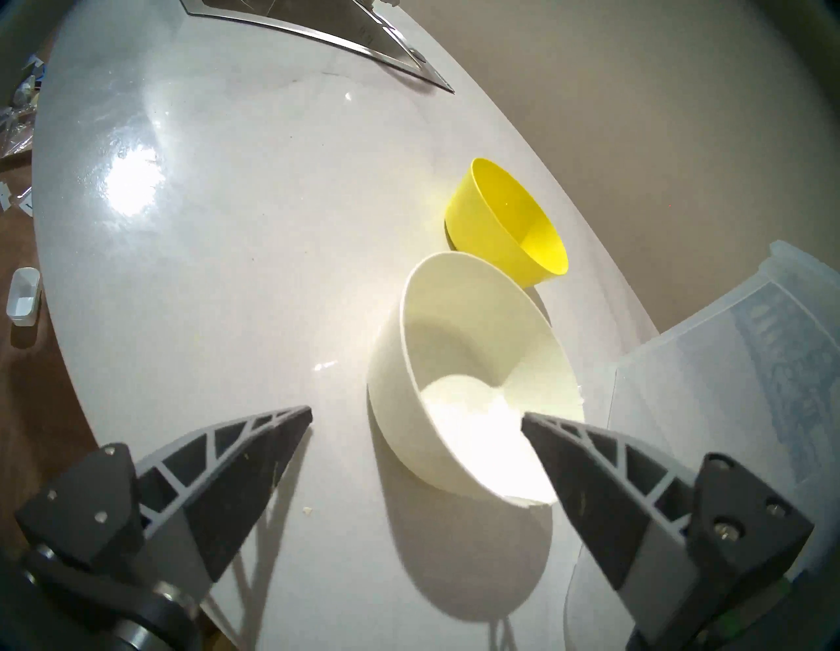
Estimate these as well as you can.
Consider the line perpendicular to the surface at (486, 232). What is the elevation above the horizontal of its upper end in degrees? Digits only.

14

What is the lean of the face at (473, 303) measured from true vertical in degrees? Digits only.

18

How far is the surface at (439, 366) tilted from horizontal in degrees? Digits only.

5

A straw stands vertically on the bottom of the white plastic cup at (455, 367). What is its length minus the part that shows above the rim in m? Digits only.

0.04

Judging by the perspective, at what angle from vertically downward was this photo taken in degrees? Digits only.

49

